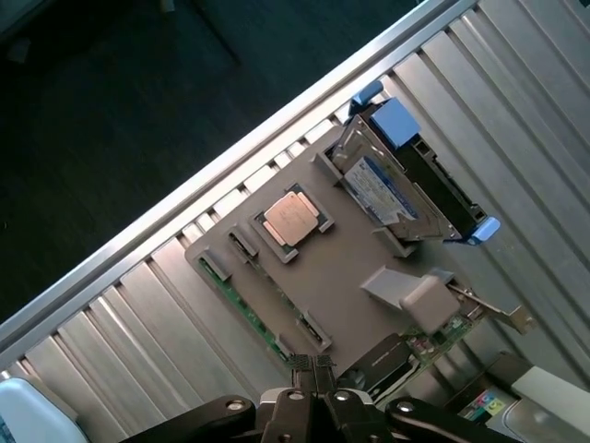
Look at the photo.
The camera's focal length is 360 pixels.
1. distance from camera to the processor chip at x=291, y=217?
35.2 cm
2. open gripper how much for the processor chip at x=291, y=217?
4.9 cm
